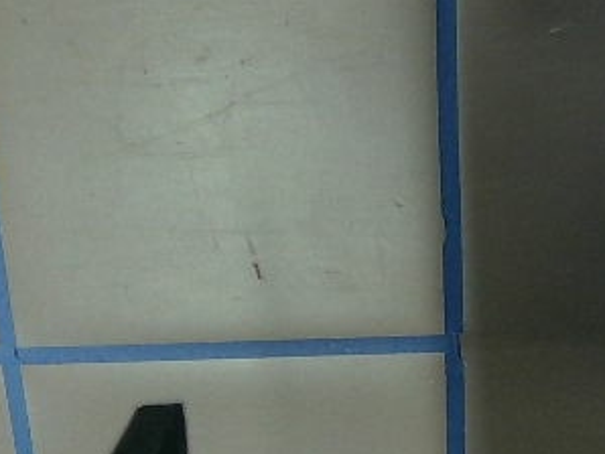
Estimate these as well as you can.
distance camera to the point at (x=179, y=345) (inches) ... 20
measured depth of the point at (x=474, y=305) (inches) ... 19
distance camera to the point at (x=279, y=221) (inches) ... 19
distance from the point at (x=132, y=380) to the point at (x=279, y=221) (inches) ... 5
